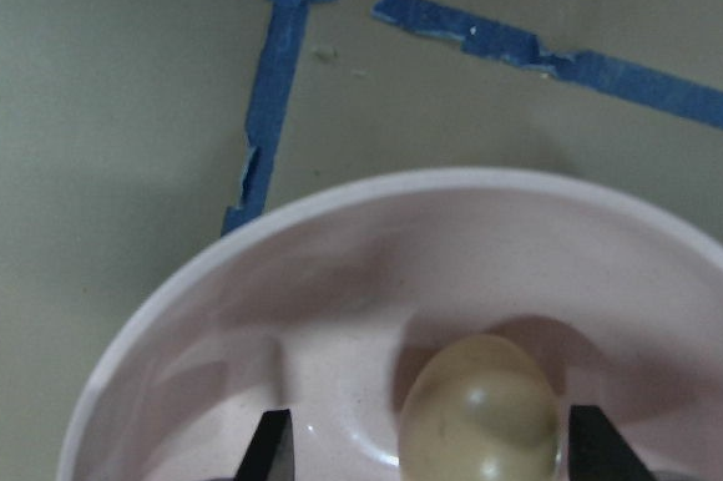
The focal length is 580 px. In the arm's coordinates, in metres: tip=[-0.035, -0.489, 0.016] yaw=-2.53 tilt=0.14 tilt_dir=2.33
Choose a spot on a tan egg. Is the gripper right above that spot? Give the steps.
Tan egg: pixel (480, 426)
Going straight down, the gripper lands at: (428, 434)
Error right in the image ~ 0.011 m
Error up in the image ~ 0.013 m
Image right, in the arm's axes = (cos(yaw), sin(yaw)) = (cos(-2.53), sin(-2.53)) = (-0.819, -0.574)
Image up, in the arm's axes = (-sin(yaw), cos(yaw)) = (0.574, -0.819)
Move = error right * image right + error up * image up = 0.011 * (-0.819, -0.574) + 0.013 * (0.574, -0.819) = (-0.002, -0.017) m
Goal = tip + move = (-0.035, -0.489) + (-0.002, -0.017) = (-0.037, -0.506) m
Distance to move = sqrt((-0.002)**2 + (-0.017)**2) = 0.017 m
Lined up (within 0.02 m)? 0.017 < 0.02, so yes
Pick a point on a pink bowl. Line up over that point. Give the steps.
Pink bowl: pixel (232, 302)
Going straight down, the gripper lands at: (428, 434)
Error right in the image ~ -0.053 m
Error up in the image ~ 0.038 m
Image right, in the arm's axes = (cos(yaw), sin(yaw)) = (cos(-2.53), sin(-2.53)) = (-0.819, -0.574)
Image up, in the arm's axes = (-sin(yaw), cos(yaw)) = (0.574, -0.819)
Move = error right * image right + error up * image up = -0.053 * (-0.819, -0.574) + 0.038 * (0.574, -0.819) = (0.065, -0.001) m
Goal = tip + move = (-0.035, -0.489) + (0.065, -0.001) = (0.030, -0.490) m
Distance to move = sqrt(0.065**2 + (-0.001)**2) = 0.065 m
Lined up before the move (within 0.02 m)? 0.065 >= 0.02, so no
